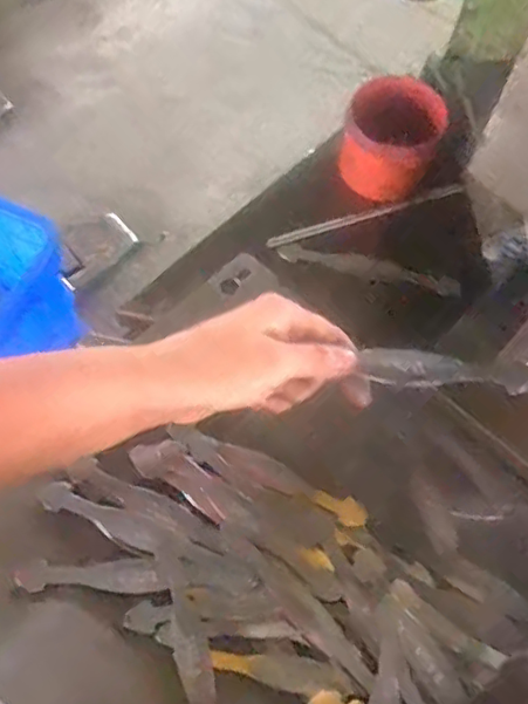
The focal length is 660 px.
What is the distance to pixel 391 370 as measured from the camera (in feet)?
1.282

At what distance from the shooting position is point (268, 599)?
0.418m

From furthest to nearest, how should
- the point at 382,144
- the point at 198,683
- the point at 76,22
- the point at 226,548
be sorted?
the point at 76,22 > the point at 382,144 > the point at 226,548 > the point at 198,683

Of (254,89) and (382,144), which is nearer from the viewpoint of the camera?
(382,144)

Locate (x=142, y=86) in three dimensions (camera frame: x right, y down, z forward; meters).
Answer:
(-0.323, -0.704, 1.738)

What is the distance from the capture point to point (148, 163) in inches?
70.14

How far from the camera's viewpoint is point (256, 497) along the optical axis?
45.4 centimetres

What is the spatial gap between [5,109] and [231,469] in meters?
1.477

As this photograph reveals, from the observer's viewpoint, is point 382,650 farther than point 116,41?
No

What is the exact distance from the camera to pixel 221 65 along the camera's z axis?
1756 mm

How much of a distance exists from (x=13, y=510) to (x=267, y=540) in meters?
0.168

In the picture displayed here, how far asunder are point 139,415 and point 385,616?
0.198 metres

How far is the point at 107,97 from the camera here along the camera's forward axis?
179.0 cm

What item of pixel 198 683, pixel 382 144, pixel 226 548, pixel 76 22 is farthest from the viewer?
pixel 76 22

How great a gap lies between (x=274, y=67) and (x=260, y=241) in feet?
4.427

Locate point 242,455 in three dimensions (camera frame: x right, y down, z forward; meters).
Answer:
(-0.015, 0.071, 0.463)

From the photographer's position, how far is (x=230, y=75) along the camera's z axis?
1.757 m

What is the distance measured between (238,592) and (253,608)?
0.013 m

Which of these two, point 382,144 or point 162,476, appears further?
point 382,144

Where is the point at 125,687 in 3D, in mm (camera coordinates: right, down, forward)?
(-81, 196, 393)

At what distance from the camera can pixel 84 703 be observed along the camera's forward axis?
385mm

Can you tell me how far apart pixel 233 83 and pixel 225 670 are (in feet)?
5.341

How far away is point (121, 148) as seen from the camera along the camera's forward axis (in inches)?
77.39
